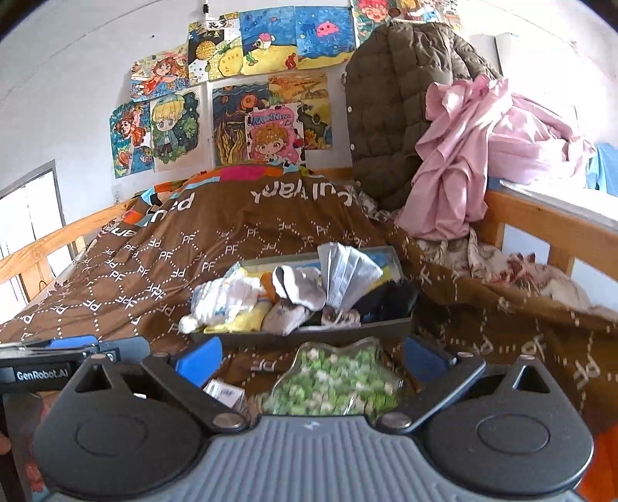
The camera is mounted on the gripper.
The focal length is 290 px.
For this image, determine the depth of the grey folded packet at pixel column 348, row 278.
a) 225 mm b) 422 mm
b)
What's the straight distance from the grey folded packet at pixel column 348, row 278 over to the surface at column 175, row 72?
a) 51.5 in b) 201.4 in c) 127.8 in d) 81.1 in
a)
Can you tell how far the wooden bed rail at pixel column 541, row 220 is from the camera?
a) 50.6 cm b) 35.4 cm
b)
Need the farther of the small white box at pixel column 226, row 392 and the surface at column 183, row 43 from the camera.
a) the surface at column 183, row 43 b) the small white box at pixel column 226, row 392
a)
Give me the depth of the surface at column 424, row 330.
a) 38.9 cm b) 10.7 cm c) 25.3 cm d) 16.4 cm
a)
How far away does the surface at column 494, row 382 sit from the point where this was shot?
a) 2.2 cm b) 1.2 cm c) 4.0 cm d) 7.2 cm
d)
